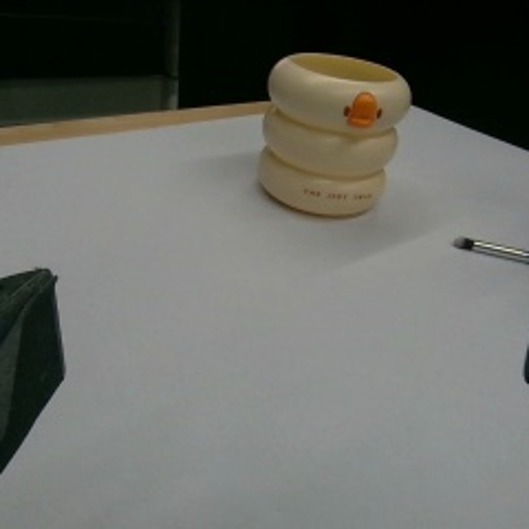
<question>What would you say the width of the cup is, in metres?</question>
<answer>0.097</answer>
